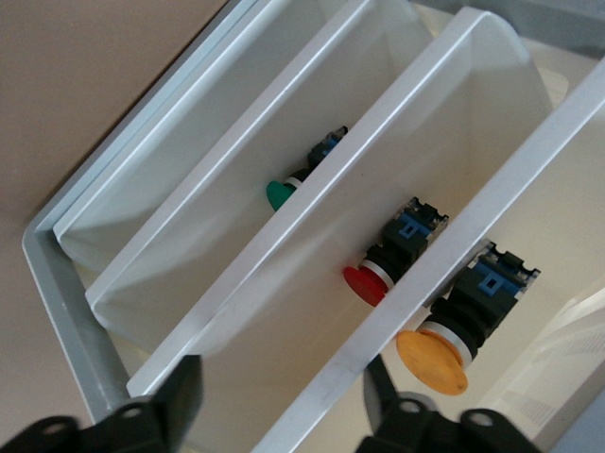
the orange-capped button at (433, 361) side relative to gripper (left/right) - Right
